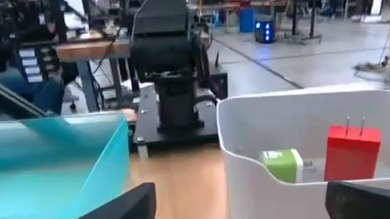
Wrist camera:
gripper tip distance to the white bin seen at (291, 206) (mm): 128
